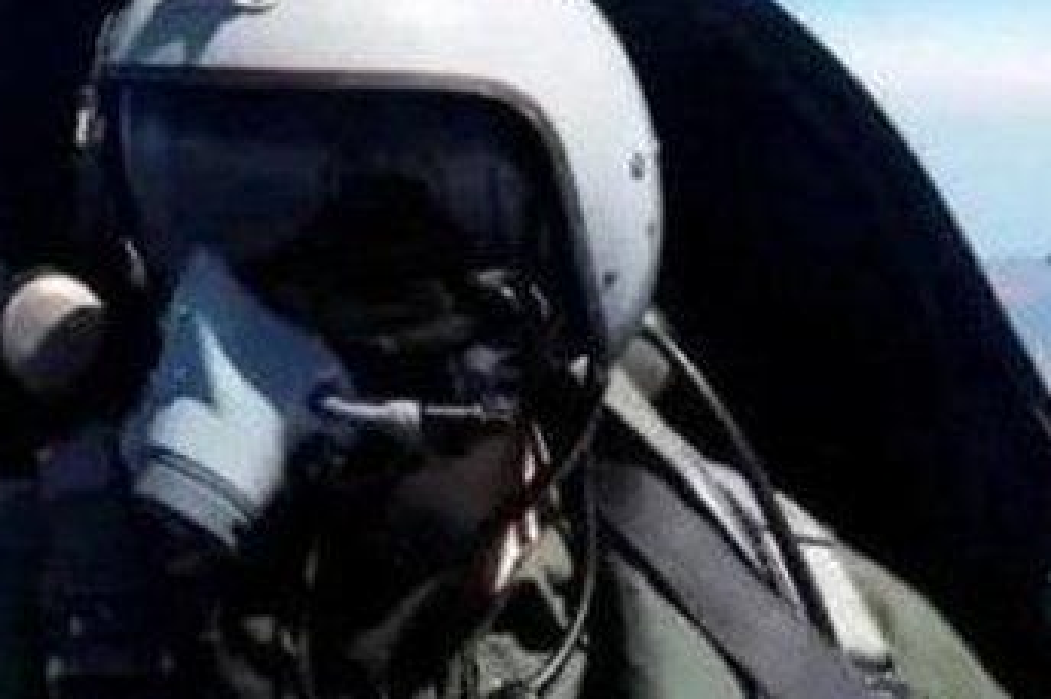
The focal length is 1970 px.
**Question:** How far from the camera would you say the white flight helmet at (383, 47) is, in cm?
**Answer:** 94.3

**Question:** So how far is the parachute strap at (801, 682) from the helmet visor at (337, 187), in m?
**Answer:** 0.320

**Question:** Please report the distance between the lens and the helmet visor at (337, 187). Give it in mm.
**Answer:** 942

